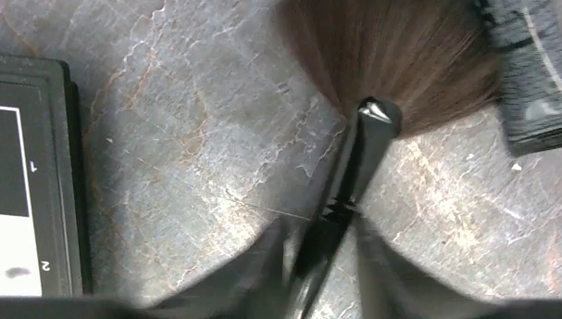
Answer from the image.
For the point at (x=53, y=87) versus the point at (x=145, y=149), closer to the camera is the point at (x=53, y=87).
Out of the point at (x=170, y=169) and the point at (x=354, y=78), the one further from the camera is the point at (x=170, y=169).
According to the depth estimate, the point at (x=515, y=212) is 0.14 m from the camera.
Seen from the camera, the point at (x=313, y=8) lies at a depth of 0.13 m.
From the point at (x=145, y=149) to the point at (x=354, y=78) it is 0.08 m.
